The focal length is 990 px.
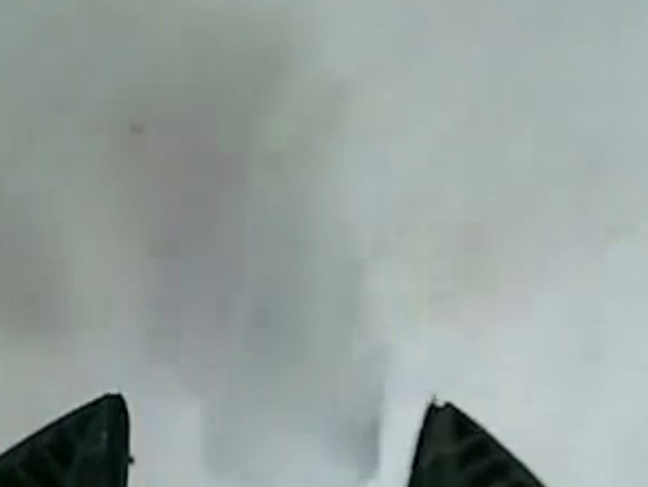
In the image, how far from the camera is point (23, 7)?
0.12 metres

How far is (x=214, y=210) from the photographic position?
0.13 meters

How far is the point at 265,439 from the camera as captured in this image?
139 mm

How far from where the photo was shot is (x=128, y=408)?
0.13 m

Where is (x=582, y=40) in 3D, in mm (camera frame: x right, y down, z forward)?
(33, -26, 137)

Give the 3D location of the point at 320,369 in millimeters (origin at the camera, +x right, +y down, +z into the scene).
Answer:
(0, 18, 139)

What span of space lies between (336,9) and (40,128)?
4.0 centimetres

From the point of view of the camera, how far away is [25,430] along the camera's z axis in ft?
0.43

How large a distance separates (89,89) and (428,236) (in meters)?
0.05

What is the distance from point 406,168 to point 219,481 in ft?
0.17

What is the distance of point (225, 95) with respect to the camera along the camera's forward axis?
126mm

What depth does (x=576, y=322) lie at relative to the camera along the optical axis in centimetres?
14.7

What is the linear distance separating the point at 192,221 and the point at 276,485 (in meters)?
0.04

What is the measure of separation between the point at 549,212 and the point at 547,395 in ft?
0.09

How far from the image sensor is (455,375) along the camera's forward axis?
0.473 ft

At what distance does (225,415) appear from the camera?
137 mm

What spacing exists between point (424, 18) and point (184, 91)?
0.03 meters

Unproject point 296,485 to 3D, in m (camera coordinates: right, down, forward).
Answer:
(-0.004, 0.035, 0.142)
